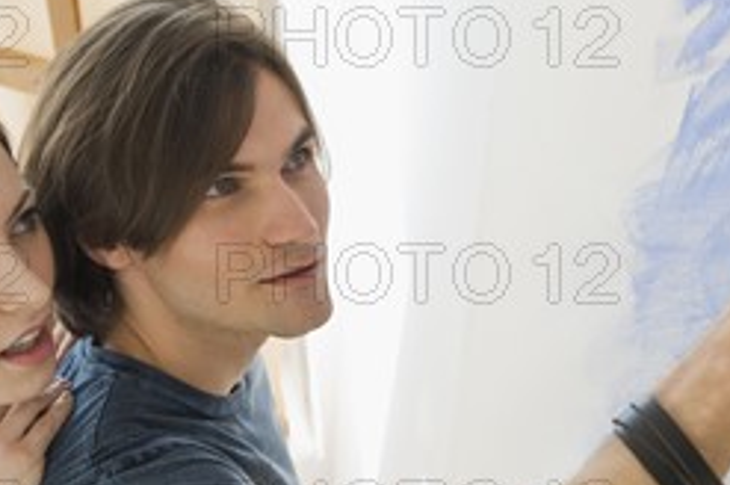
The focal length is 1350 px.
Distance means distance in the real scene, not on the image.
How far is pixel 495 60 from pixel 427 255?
1.29 ft

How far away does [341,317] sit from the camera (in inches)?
100

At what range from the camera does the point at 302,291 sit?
41.9 inches

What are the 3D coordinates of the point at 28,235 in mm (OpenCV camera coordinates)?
(-258, -4, 1082)

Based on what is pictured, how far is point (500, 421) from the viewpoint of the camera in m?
1.30

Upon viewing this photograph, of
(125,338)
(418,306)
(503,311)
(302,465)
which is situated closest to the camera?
(125,338)

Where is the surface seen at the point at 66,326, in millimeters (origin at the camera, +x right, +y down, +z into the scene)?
(-248, 72, 1161)

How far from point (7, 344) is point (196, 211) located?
0.18 meters

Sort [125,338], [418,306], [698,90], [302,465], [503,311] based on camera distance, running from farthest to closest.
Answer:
[302,465] → [418,306] → [503,311] → [125,338] → [698,90]

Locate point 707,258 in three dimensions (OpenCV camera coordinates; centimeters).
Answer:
(22, 1, 87)

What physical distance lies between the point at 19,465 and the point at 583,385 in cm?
43

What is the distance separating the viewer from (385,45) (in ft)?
6.91

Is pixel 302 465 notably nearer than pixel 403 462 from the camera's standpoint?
No

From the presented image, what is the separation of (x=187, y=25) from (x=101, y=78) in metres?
0.07

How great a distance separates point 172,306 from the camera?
1029 millimetres

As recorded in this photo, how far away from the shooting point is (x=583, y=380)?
1.07 meters

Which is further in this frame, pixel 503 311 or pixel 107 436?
pixel 503 311

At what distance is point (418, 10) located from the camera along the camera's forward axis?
1826 millimetres

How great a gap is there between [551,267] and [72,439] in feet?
1.38

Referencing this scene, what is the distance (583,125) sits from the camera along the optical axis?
1102mm

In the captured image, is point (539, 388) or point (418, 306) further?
point (418, 306)

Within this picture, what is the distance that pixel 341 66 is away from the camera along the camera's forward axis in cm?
249

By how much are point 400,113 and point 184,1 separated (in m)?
0.92
